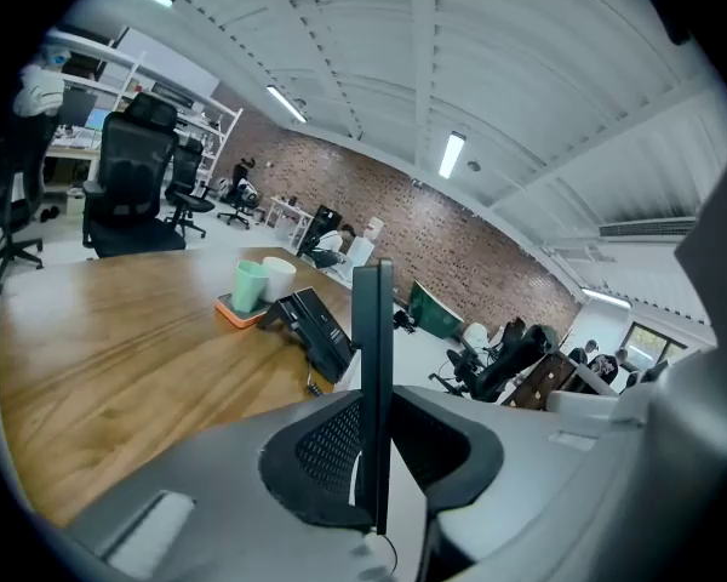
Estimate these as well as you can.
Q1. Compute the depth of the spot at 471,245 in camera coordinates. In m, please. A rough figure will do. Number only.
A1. 2.9

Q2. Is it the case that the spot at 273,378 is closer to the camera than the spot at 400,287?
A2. yes

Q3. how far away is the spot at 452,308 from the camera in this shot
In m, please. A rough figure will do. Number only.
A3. 3.1

